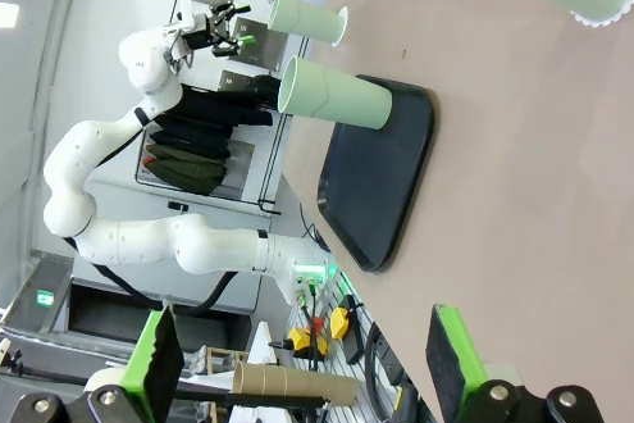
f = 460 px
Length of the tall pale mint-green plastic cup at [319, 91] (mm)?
approximately 169 mm
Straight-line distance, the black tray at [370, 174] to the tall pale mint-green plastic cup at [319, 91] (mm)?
approximately 157 mm
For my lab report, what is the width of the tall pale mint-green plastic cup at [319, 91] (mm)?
approximately 74 mm
